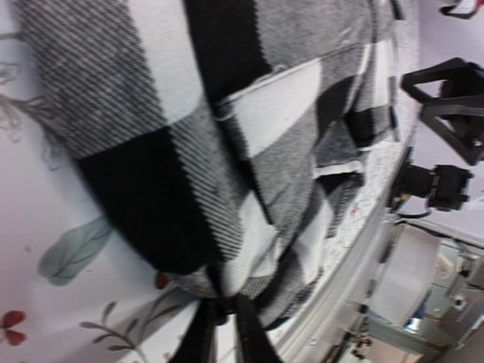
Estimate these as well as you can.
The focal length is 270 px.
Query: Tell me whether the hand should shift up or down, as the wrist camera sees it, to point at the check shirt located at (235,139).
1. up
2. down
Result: 1. up
